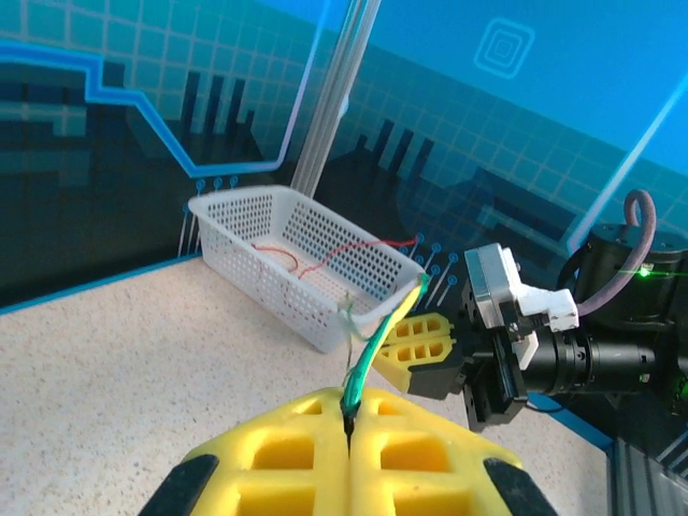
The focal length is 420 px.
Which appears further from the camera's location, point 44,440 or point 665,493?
point 665,493

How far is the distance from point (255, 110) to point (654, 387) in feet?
2.07

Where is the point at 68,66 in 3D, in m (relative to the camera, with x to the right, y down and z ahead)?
(-0.287, -0.199, 0.430)

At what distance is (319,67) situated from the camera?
0.76 meters

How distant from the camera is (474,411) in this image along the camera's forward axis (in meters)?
0.31

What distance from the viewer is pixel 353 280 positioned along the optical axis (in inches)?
31.39

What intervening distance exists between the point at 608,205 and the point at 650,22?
25.1 cm

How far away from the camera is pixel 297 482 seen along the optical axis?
0.06 meters

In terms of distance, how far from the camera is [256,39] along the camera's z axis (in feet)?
2.00

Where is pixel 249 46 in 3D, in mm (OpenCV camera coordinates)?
(-138, -308, 608)

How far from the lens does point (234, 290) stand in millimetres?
674

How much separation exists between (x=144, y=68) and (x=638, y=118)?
667 millimetres

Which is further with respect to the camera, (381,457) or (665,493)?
(665,493)

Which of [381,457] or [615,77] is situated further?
[615,77]

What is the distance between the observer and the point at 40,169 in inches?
18.05

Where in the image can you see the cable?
(363,366)

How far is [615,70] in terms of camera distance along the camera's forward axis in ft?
1.94

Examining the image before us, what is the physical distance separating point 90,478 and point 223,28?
0.54 metres
